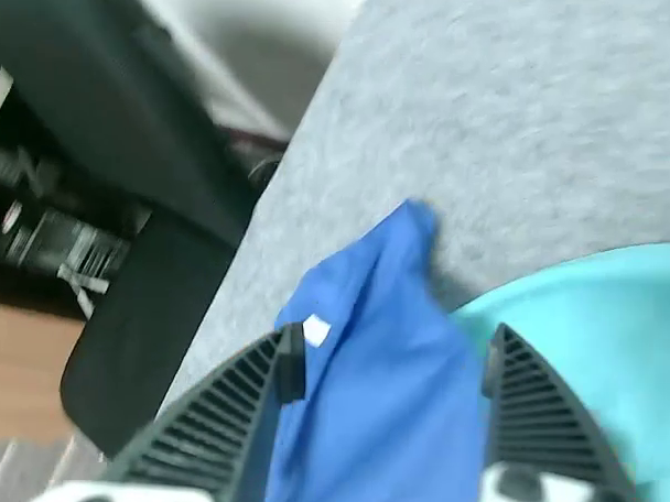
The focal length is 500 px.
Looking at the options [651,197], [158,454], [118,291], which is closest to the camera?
[158,454]

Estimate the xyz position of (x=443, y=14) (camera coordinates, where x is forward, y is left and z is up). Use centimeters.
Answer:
(34.1, -7.3, 16.0)

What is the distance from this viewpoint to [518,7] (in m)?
0.33

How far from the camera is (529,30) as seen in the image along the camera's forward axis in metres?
0.32

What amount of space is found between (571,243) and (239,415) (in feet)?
0.82

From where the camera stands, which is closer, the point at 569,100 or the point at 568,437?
the point at 568,437

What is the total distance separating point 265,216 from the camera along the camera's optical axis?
1.191ft

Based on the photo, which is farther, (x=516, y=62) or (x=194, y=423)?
(x=516, y=62)

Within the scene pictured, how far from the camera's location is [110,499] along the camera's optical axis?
7.1 cm

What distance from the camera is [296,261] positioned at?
0.35m

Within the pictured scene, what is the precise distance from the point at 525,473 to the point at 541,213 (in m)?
0.25

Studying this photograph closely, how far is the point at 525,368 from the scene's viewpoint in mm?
107

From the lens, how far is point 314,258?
0.34 meters

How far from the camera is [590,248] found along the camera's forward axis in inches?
11.29

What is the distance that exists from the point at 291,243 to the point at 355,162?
7.2cm

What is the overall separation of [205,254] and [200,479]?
78.5 cm

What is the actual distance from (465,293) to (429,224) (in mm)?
48

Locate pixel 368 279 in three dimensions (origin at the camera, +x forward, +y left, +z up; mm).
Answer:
(303, -20, -17)

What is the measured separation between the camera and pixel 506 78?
322mm

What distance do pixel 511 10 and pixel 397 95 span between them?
89mm

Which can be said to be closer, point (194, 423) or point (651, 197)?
point (194, 423)

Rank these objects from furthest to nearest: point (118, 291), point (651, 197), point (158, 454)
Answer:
point (118, 291), point (651, 197), point (158, 454)

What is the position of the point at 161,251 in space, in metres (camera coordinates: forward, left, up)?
(0.873, 0.303, -0.001)
